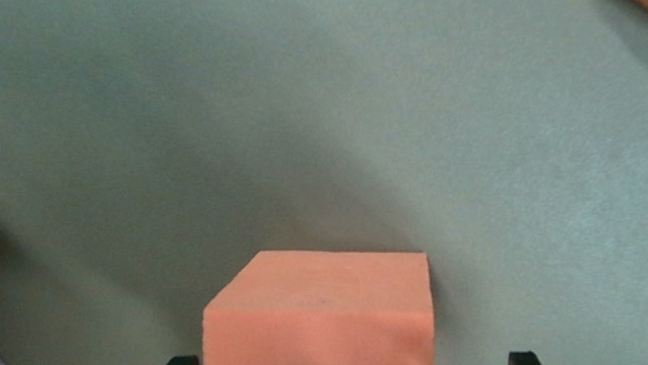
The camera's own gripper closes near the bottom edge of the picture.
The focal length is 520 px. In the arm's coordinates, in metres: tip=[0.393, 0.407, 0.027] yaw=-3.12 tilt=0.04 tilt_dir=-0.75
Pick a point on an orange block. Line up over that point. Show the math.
Orange block: at (320, 337)
Where the gripper would land: (356, 360)
Error right in the picture ≈ -0.006 m
Error up in the picture ≈ 0.021 m
Picture right, in the arm's axes = (cos(yaw), sin(yaw)) = (cos(-3.12), sin(-3.12)) = (-1.000, -0.022)
Picture up, in the arm's axes = (-sin(yaw), cos(yaw)) = (0.022, -1.000)
Move = error right · picture right + error up · picture up = -0.006 · (-1.000, -0.022) + 0.021 · (0.022, -1.000) = (0.006, -0.021) m
New position = tip + move = (0.393, 0.407) + (0.006, -0.021) = (0.399, 0.386) m
Length of the move = √(0.006² + (-0.021)²) = 0.022 m
Lined up before the move (within 0.02 m)? 0.022 ≥ 0.02, so no
